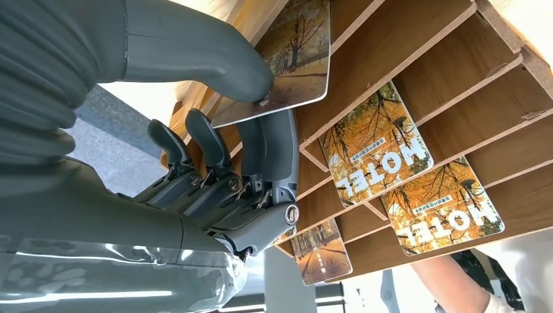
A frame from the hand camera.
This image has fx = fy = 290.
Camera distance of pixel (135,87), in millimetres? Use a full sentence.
The distance from the camera to pixel (135,87) is 261 millimetres.
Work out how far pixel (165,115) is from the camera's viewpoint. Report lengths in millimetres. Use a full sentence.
Looking through the camera, pixel (165,115) is about 299 millimetres away.
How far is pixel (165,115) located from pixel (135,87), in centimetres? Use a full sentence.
Going straight from pixel (165,115) to pixel (135,87) covers 4.5 centimetres.
